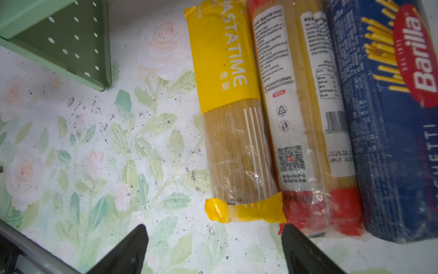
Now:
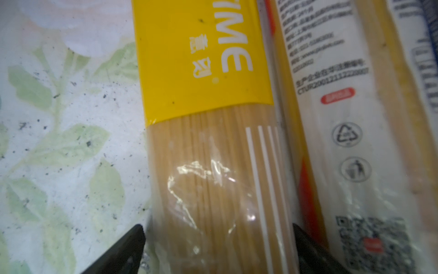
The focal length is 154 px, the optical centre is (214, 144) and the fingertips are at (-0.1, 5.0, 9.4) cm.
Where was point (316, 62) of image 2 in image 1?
[271, 78]
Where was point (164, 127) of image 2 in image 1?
[210, 112]
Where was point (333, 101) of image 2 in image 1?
[277, 95]
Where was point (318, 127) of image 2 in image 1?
[271, 107]
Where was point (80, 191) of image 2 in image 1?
[165, 143]
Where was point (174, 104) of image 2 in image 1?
[214, 102]
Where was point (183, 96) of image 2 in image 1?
[218, 98]
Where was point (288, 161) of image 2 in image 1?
[263, 122]
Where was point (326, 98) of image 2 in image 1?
[275, 94]
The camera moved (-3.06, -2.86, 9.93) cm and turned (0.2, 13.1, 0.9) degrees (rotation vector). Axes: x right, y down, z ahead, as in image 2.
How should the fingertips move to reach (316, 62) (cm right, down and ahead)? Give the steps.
Same point in image 1: (271, 78)
Lens distortion: small
With the camera's turn undone = (271, 78) rotated by (-0.2, -13.1, -0.9) degrees = (232, 82)
Shift in x = 232 − 316 = -84 px
Pixels from centre = 232 − 214 = 18 px
Depth = (focal length × move right − pixels from centre × move ahead) ÷ shift = (154 × (-3.06) − 18 × 9.93) ÷ (-84) = (-471.24 − 178.74) ÷ (-84) = -649.98 ÷ (-84) = 7.7 cm
Right of the camera ≈ 5.1 cm
Down from the camera ≈ -3.9 cm
Offset = (right, down, depth) − fingertips = (5.1, -3.9, 7.7) − (-0.1, 5.0, 9.4) = (5.2, -8.9, -1.7) cm
Between the fingers? no
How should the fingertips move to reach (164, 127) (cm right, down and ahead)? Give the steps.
Same point in image 1: (210, 112)
Lens distortion: small
With the camera's turn undone = (210, 112) rotated by (-0.2, -13.1, -0.9) degrees = (173, 112)
Shift in y = 112 − 127 = -15 px
Pixels from centre = 112 − 144 = -32 px
Depth = (focal length × move down − pixels from centre × move ahead) ÷ shift = (154 × (-2.86) − (-32) × 9.93) ÷ (-15) = (-440.44 − (-317.76)) ÷ (-15) = -122.68 ÷ (-15) = 8.2 cm
Right of the camera = (x − centre x) × depth ÷ focal length = (164 − 214) × 8.2 ÷ 154 = -2.7 cm
Down from the camera = (y − centre y) × depth ÷ focal length = (127 − 144) × 8.2 ÷ 154 = -0.9 cm
Offset = (right, down, depth) − fingertips = (-2.7, -0.9, 8.2) − (-0.1, 5.0, 9.4) = (-2.6, -5.9, -1.2) cm
Between the fingers? no
